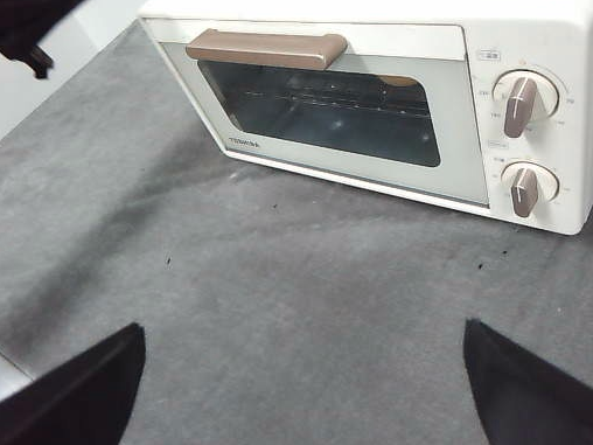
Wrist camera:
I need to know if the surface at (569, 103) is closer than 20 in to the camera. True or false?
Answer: True.
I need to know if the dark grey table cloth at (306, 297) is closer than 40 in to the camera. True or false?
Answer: True.
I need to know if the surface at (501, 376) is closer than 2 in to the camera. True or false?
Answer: False.
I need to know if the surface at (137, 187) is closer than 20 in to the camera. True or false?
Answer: False.
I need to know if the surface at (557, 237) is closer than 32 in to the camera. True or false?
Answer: True.
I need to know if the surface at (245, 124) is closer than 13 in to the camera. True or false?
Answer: False.
